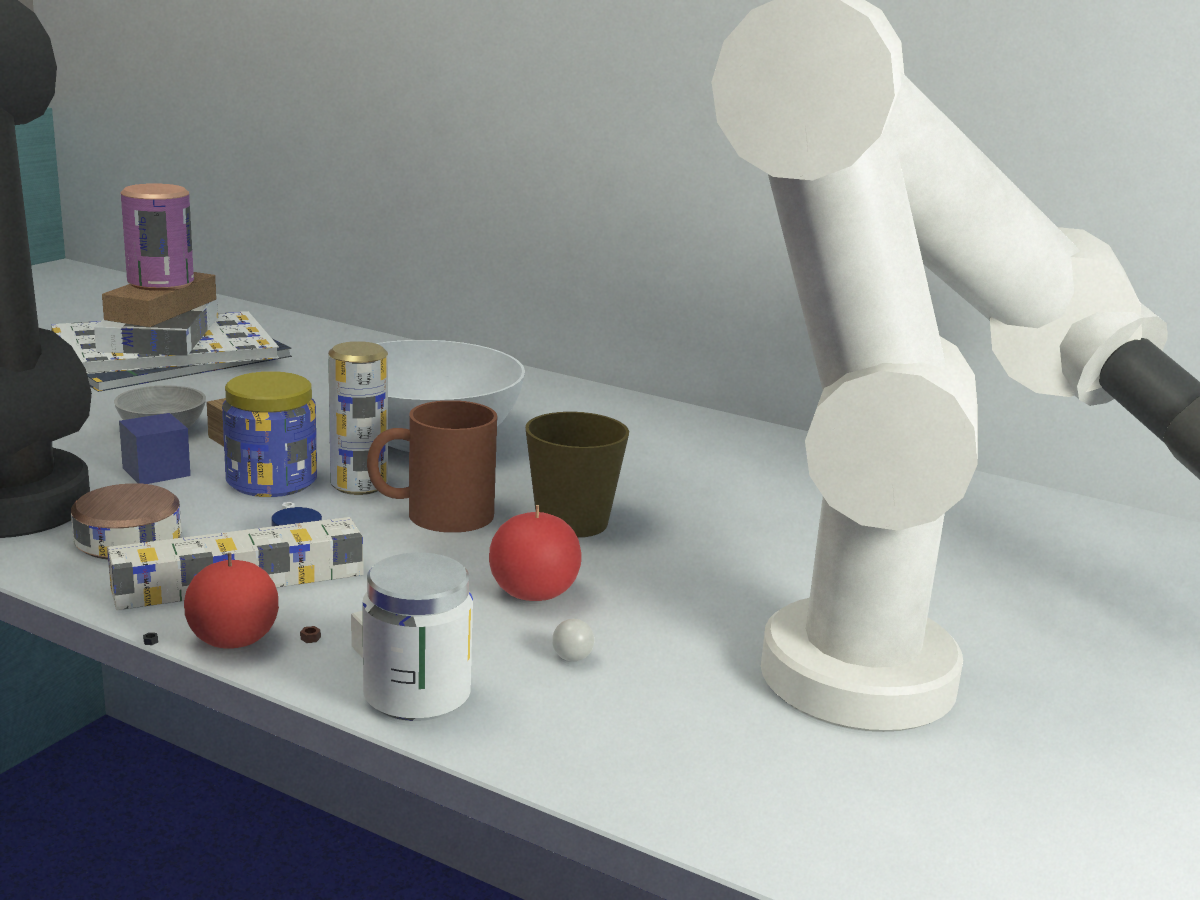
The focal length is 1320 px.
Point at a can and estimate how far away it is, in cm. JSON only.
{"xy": [357, 413], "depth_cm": 118.9}
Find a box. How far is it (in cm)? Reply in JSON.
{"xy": [267, 548], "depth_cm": 102.8}
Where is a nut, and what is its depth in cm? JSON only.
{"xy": [310, 634], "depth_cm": 96.5}
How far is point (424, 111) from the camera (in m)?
1.58
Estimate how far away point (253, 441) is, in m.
1.18
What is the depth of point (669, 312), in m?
1.50
